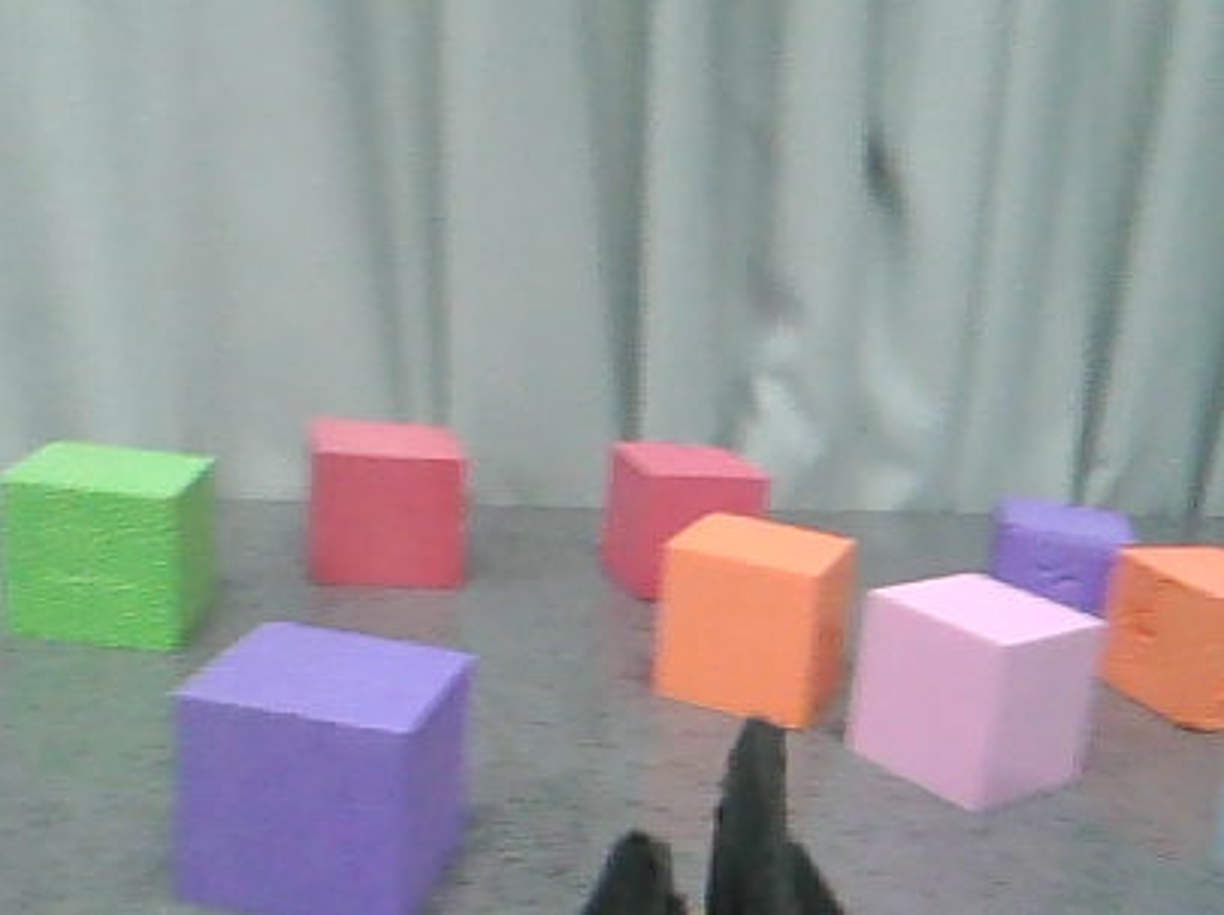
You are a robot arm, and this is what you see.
Would a block dropped immediately to the image-left of the purple cube seen at (321, 738) crowd the space between the purple cube seen at (321, 738) and the pebbled block seen at (107, 557)? -> yes
If this photo were flipped top to bottom, would the pebbled block seen at (107, 557) appear to the right or left of the pink cube seen at (974, 668)? -> left
Suppose a half-photo thumbnail must exclude the pink cube seen at (974, 668). Which half, left or right, should it show? -> left
Turn the image upside down: which of the pebbled block seen at (107, 557) or the purple cube seen at (321, 738) would now appear higher? -> the purple cube
